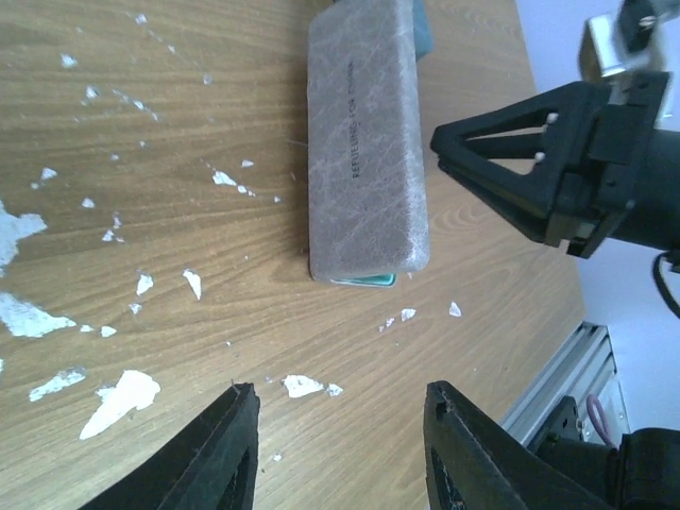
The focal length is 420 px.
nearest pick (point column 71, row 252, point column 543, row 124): Point column 71, row 252
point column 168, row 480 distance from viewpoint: 5.6 centimeters
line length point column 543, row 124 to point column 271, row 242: 16.1 centimeters
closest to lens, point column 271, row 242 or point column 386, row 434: Point column 271, row 242
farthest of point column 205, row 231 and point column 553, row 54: Point column 553, row 54
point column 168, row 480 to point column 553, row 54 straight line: 70.8 centimeters
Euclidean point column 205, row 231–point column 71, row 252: 6.1 centimeters
